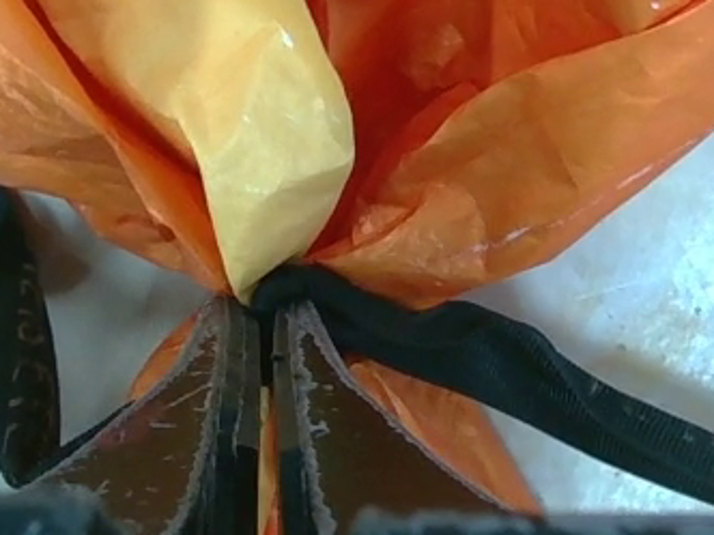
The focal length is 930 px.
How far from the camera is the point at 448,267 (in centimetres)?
15.1

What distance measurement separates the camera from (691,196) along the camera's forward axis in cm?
18.4

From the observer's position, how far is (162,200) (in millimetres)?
133

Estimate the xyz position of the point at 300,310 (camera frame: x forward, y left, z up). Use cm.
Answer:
(13.3, 0.8, -0.6)

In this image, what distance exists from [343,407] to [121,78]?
5.8 centimetres

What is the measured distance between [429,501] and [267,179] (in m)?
0.064

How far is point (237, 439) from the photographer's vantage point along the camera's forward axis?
93 mm

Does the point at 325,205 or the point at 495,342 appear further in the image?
the point at 495,342

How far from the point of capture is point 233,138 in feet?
0.417

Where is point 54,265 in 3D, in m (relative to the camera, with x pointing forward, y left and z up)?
(0.204, 0.068, 0.000)

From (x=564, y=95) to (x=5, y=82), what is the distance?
3.17 inches

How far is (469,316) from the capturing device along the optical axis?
18.9 centimetres

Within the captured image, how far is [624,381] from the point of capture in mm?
192

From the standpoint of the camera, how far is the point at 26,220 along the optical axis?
0.203 meters

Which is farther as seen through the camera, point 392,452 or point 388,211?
point 388,211

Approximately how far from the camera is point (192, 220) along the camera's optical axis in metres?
0.136

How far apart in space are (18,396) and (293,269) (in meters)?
0.087

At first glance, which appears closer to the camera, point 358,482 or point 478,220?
point 358,482

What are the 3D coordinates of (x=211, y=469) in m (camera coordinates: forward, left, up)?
(0.083, 0.013, -0.018)

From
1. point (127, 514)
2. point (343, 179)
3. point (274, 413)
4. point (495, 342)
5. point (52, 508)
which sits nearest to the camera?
point (52, 508)

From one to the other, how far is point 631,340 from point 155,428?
12.4cm

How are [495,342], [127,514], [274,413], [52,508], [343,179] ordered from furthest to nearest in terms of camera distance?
1. [495,342]
2. [343,179]
3. [274,413]
4. [127,514]
5. [52,508]

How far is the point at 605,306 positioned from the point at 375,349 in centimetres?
4.7
